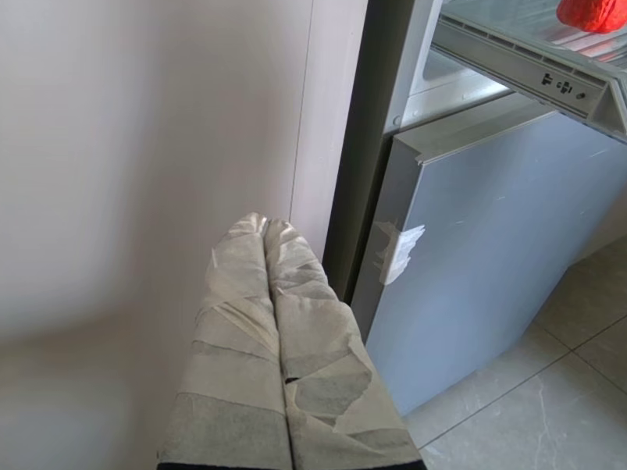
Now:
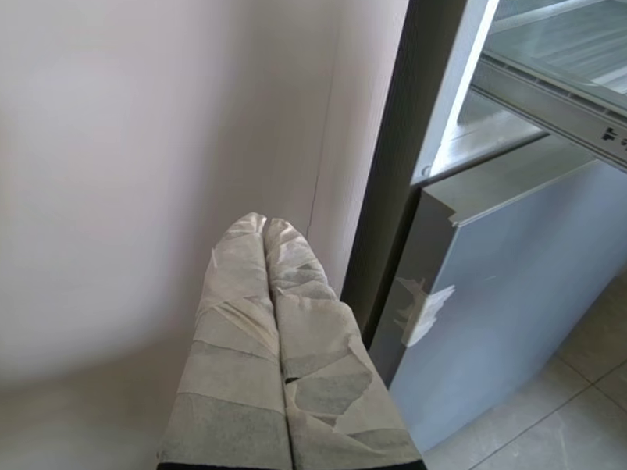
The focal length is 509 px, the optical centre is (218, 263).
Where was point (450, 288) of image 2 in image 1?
[421, 227]
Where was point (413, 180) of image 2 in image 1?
[385, 129]
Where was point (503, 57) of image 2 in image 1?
[460, 17]
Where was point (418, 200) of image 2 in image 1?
[390, 147]
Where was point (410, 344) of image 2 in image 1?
[387, 283]
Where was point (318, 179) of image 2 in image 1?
[300, 123]
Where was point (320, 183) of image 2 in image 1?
[302, 127]
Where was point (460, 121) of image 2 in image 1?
[425, 76]
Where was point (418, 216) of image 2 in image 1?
[391, 162]
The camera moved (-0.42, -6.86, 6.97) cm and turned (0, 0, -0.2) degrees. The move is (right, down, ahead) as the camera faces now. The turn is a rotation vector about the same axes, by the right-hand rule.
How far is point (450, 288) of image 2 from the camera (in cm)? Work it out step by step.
Match in image 1: (421, 227)
Lens distortion: small
Corrected for the turn = (421, 227) rotated by (0, 0, 0.2) degrees = (421, 228)
Disparity in y = 228 - 288 = -60 px
Pixels from centre = 228 - 263 = -35 px
Depth = (focal length * move down - pixels from centre * move ahead) / disparity = (509 * (-6.86) - (-35) * 6.97) / (-60) = (-3491.74 - (-243.95)) / (-60) = -3247.79 / (-60) = 54.1 cm
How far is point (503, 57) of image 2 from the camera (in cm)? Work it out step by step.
Match in image 1: (460, 17)
Lens distortion: small
Corrected for the turn = (460, 17) rotated by (0, 0, 0.2) degrees = (461, 18)
Disparity in x = 461 - 503 = -42 px
Pixels from centre = 461 - 218 = 243 px
Depth = (focal length * move right - pixels from centre * move ahead) / disparity = (509 * (-0.42) - 243 * 6.97) / (-42) = (-213.78 - 1693.71) / (-42) = -1907.49 / (-42) = 45.4 cm
